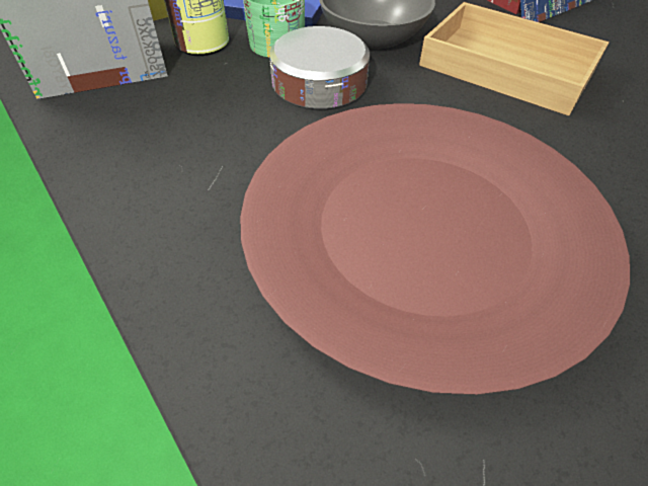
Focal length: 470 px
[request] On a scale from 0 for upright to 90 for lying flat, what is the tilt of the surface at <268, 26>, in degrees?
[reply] 2°.
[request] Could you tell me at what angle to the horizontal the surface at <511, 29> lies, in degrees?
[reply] 90°.
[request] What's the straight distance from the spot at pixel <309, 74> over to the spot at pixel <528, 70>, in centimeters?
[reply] 18.4 centimeters.
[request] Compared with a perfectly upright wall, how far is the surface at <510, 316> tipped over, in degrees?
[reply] 71°.
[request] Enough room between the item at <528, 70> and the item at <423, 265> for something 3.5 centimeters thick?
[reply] Yes.
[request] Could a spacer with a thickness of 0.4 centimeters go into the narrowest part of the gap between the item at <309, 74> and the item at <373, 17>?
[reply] Yes.
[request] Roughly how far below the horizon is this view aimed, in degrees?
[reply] 50°.
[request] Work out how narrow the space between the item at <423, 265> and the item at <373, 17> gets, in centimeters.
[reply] 9.1 centimeters.
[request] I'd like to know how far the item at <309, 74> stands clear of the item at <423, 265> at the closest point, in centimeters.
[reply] 2.5 centimeters.
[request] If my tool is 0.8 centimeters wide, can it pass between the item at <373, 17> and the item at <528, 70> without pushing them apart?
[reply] Yes.
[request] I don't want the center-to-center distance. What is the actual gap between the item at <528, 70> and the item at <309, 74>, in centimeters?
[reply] 5.9 centimeters.
